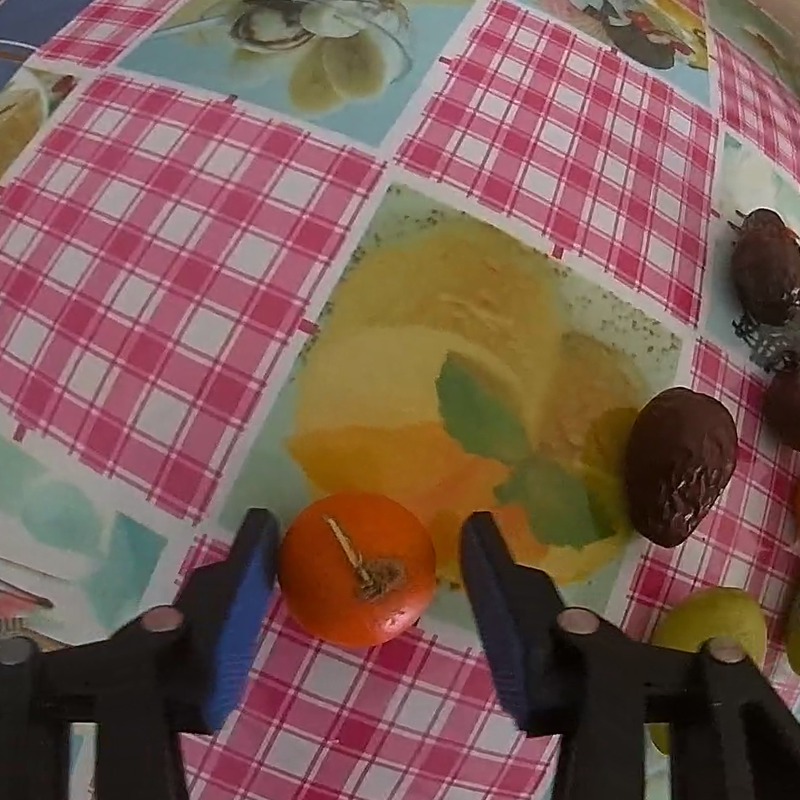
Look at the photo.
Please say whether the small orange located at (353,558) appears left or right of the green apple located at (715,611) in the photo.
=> left
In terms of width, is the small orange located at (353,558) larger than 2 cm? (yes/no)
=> yes
